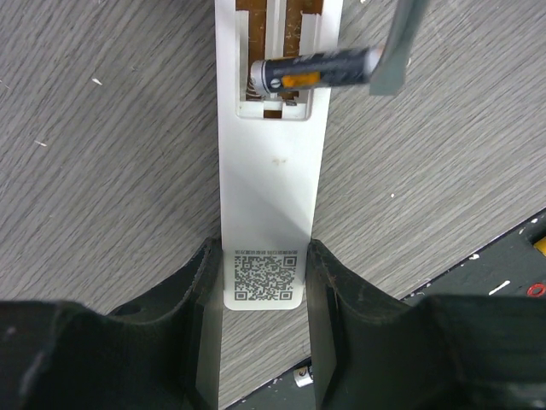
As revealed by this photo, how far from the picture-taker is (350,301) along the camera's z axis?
3.18 inches

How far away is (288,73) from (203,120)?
0.05 metres

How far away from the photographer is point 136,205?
0.14 m

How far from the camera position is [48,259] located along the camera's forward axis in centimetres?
15.3

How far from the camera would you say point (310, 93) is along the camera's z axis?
0.340 ft

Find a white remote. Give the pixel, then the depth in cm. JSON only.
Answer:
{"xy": [268, 188], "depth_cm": 11.8}

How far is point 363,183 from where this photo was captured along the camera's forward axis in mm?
143

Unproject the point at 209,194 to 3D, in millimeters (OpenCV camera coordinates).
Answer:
(-27, -5, 141)

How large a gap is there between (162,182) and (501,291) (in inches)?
7.26

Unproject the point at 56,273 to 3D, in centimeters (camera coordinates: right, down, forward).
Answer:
(-10.3, 3.2, 15.8)

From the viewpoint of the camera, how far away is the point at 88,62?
0.372 feet

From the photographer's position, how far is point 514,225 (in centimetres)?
15.9

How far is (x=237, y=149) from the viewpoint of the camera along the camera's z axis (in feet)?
0.36

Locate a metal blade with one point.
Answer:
(395, 51)

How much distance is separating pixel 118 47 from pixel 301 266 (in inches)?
4.12

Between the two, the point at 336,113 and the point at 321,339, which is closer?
the point at 321,339

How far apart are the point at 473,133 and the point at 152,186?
0.436 feet

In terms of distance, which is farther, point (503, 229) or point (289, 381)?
point (289, 381)

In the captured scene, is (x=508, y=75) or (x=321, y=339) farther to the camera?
(x=508, y=75)
